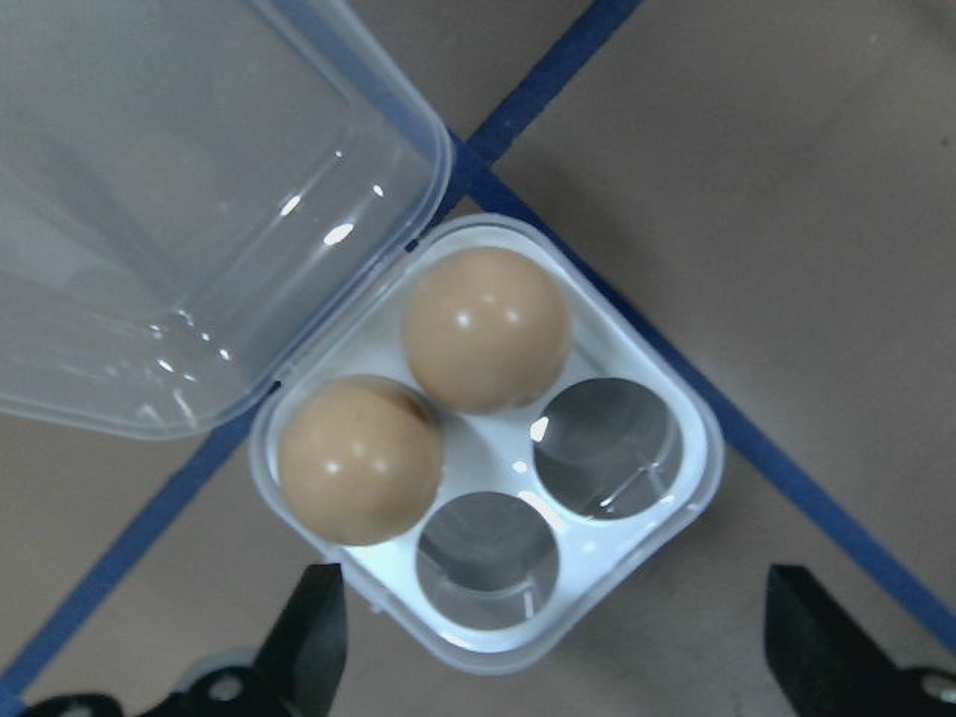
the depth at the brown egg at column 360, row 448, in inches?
6.4 in
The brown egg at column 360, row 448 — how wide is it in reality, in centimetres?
4.0 cm
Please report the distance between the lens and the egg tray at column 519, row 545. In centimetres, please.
20.4 cm
